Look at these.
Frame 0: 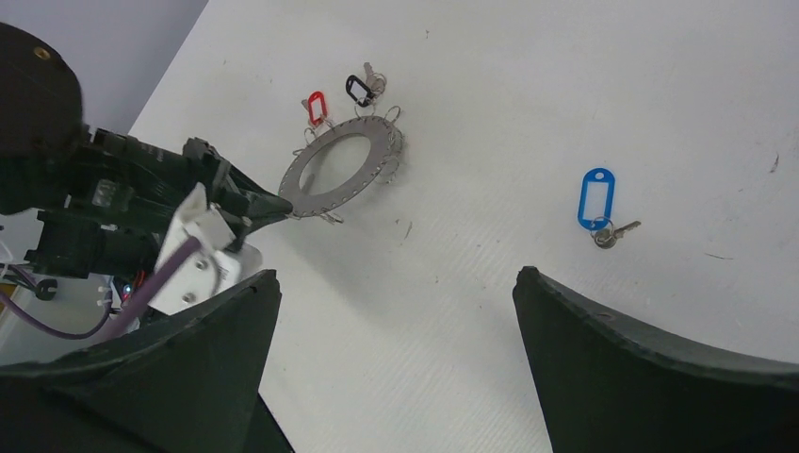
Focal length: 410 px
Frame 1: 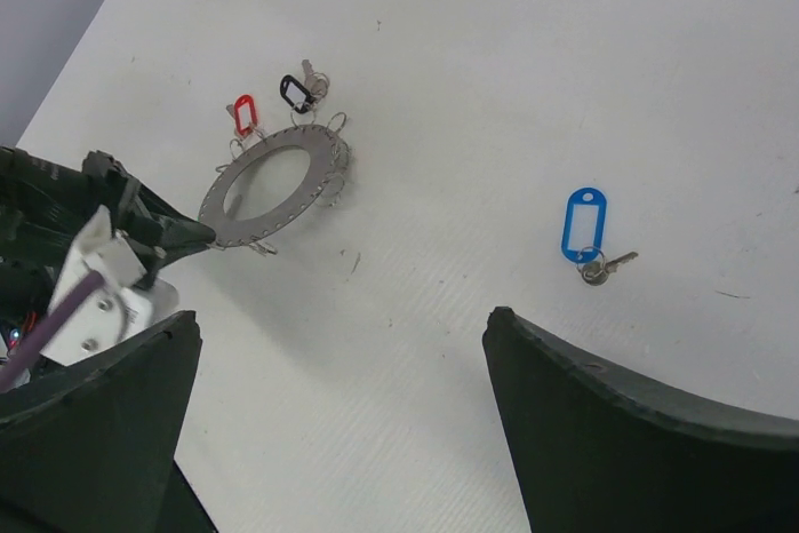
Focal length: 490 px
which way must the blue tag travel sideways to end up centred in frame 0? left
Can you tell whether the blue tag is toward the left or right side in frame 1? right
